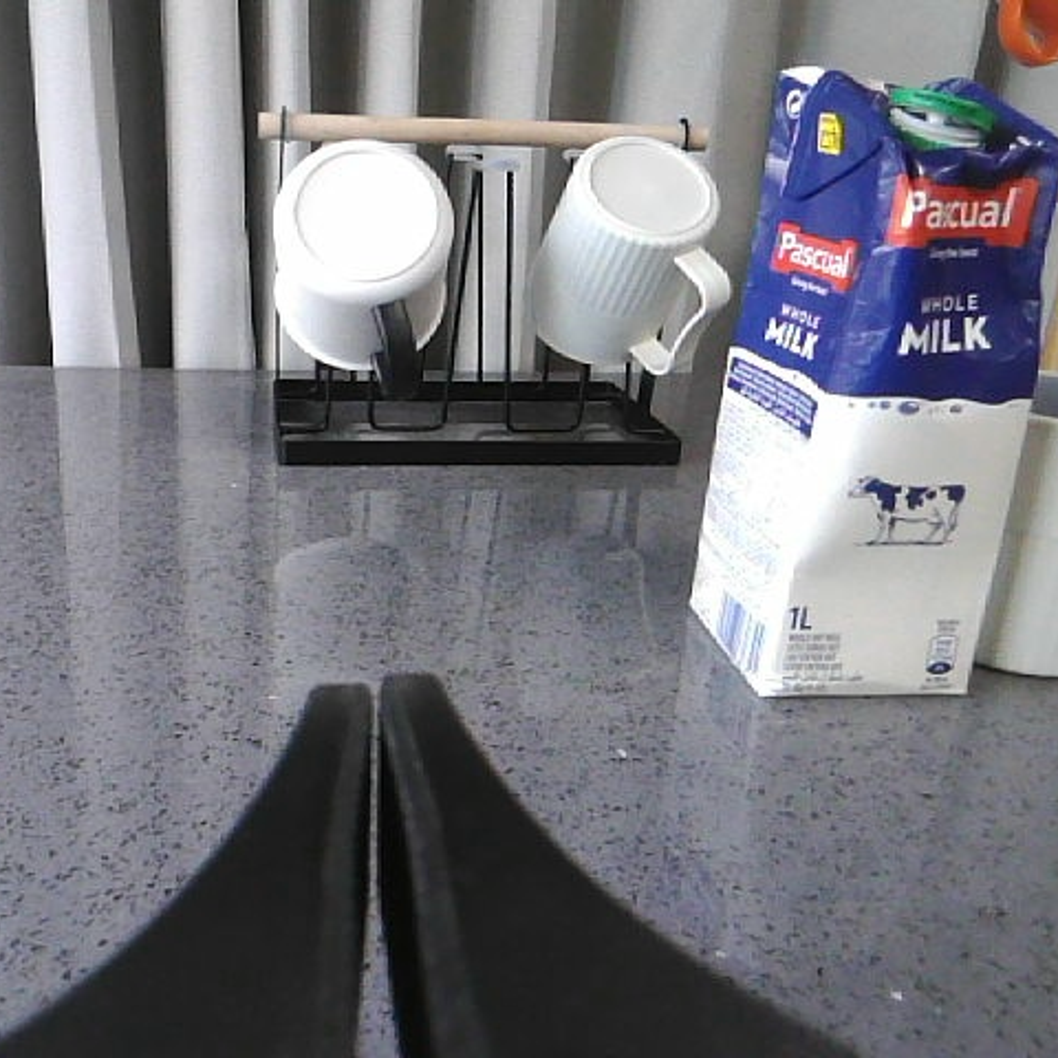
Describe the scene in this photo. A speckled grey countertop holds a black rack with two white mugs hanging upside down, with pale curtains behind it. On the right stands a blue and white carton of Pascual whole milk, with a white object partly hidden behind it. The black jaws of a gripper reach in from the bottom of the view.
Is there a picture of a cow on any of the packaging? Yes, a cow is pictured on the front of the carton.
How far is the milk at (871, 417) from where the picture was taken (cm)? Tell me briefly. Around 33 cm.
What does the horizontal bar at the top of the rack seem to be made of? Light-coloured wood
